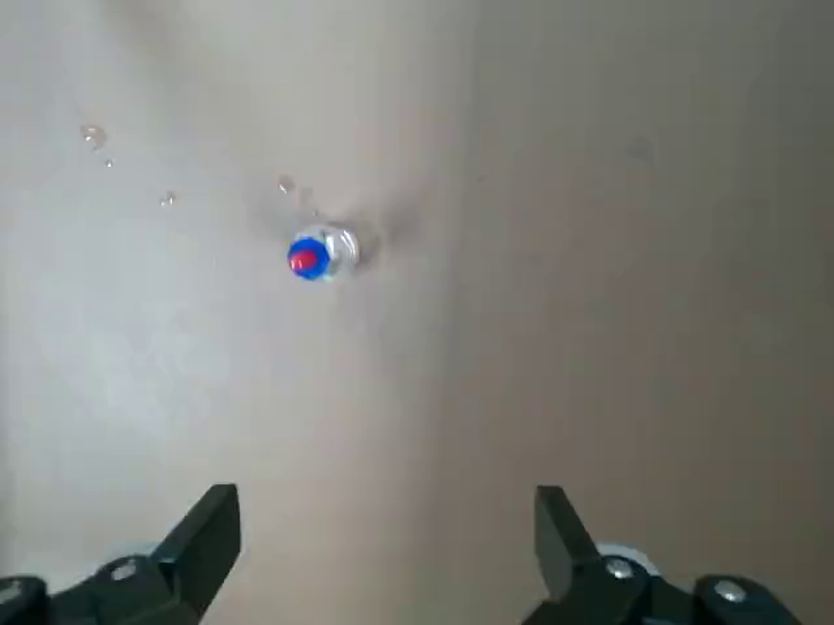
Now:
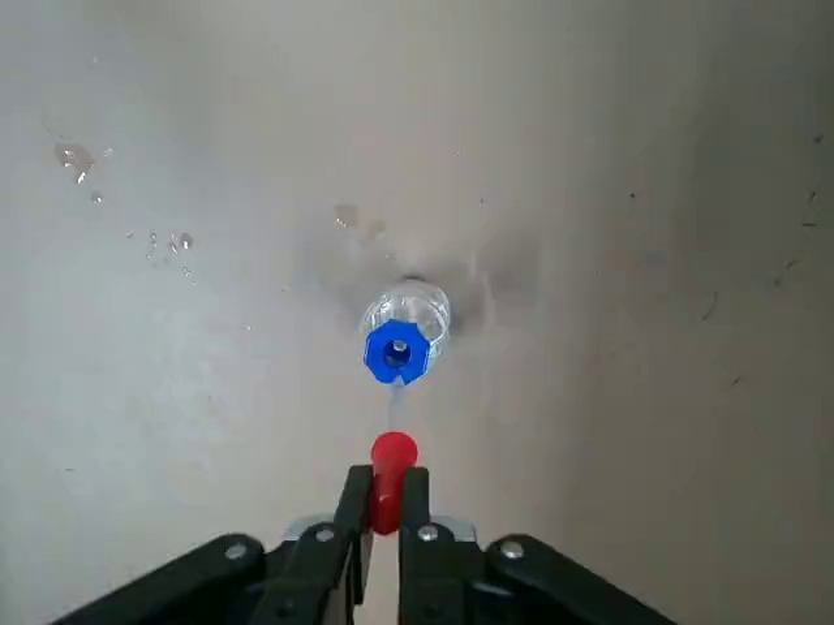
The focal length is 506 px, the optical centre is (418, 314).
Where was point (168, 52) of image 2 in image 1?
[167, 64]
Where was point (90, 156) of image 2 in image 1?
[106, 133]
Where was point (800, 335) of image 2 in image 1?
[593, 271]
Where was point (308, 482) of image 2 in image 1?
[254, 376]
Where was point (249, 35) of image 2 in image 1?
[223, 56]
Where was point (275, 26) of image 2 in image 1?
[241, 50]
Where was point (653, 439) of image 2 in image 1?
[498, 345]
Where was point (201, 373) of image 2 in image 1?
[179, 292]
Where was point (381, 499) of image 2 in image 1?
moved
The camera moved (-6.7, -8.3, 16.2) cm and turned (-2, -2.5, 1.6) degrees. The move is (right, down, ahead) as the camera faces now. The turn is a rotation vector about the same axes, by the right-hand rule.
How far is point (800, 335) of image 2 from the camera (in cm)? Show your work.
Same point in image 1: (593, 271)
Lens distortion: small
With the camera's turn undone = (593, 271) rotated by (2, 2.5, -1.6) degrees = (617, 247)
Parallax in x = 617 - 800 = -183 px
Pixels from centre = 617 - 418 = 199 px
Depth = (focal length · move right - pixels from centre · move ahead) / parallax = (506 · (-6.7) - 199 · 16.2) / (-183) = (-3390.2 - 3223.8) / (-183) = -6614 / (-183) = 36.1 cm
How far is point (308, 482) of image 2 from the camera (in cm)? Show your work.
Same point in image 1: (254, 376)
Lens distortion: small
With the camera's turn undone = (254, 376) rotated by (2, 2.5, -1.6) degrees = (280, 362)
Parallax in y = 362 - 482 = -120 px
Pixels from centre = 362 - 314 = 48 px
Depth = (focal length · move down - pixels from centre · move ahead) / parallax = (506 · (-8.3) - 48 · 16.2) / (-120) = (-4199.8 - 777.6) / (-120) = -4977.4 / (-120) = 41.5 cm
